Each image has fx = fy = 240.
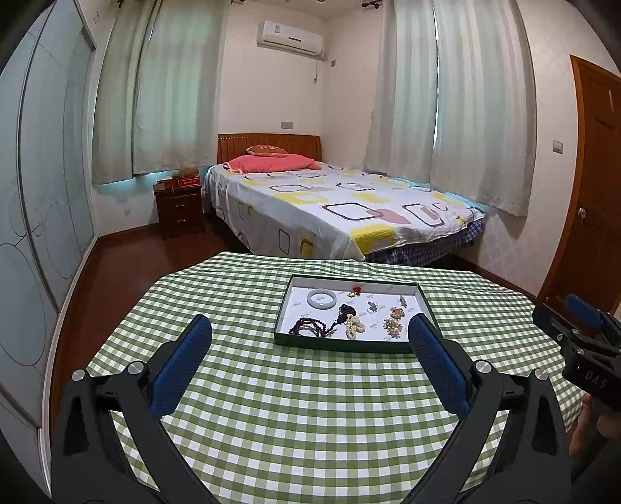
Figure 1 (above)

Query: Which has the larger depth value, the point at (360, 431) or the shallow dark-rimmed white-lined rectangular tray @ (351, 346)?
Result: The shallow dark-rimmed white-lined rectangular tray @ (351, 346) lies farther out.
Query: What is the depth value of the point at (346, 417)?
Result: Depth: 11.4 inches.
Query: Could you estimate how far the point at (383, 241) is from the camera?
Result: Roughly 33.5 inches.
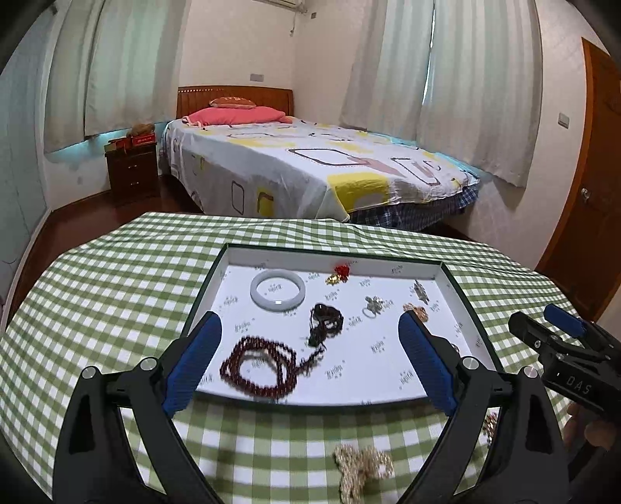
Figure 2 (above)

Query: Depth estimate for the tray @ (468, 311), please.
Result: The camera is 10.2 inches from the tray @ (468, 311).
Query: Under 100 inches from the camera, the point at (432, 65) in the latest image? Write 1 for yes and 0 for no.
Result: 1
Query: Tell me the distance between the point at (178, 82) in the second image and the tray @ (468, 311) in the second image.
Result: It comes to 96.5 inches.
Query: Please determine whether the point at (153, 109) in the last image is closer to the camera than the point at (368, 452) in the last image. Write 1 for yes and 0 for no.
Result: 0
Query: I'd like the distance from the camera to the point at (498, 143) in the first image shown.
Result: Estimated at 47.5 inches.
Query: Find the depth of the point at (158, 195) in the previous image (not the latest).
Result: About 69.7 inches.
